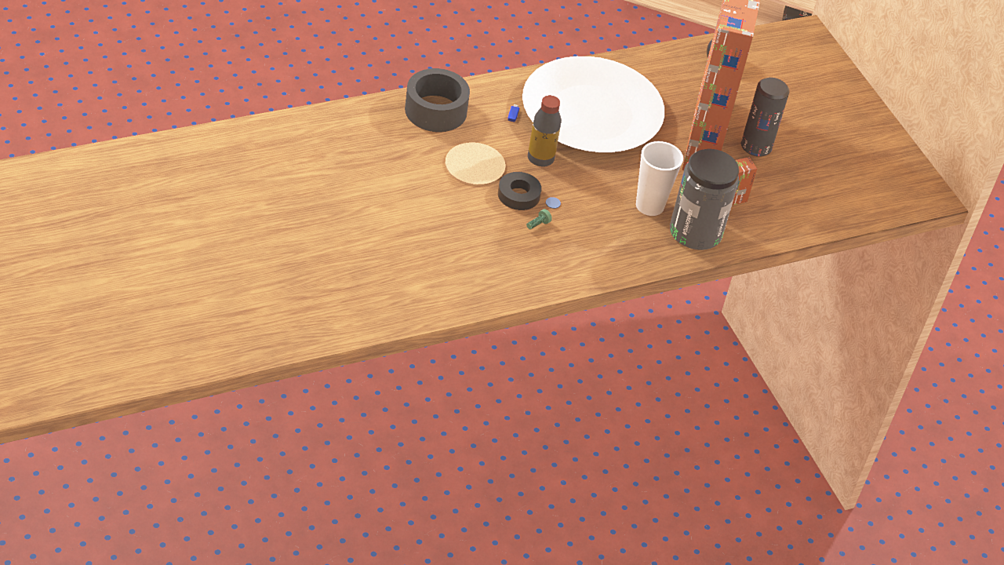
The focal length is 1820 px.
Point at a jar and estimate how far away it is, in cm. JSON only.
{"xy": [704, 199], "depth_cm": 277.0}
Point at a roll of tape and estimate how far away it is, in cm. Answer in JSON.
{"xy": [434, 112], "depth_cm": 294.1}
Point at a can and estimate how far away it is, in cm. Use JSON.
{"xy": [765, 116], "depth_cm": 295.4}
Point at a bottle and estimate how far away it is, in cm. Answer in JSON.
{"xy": [545, 132], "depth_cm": 289.0}
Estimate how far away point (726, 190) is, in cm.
276.5
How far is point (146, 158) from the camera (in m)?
2.853
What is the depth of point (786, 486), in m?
3.603
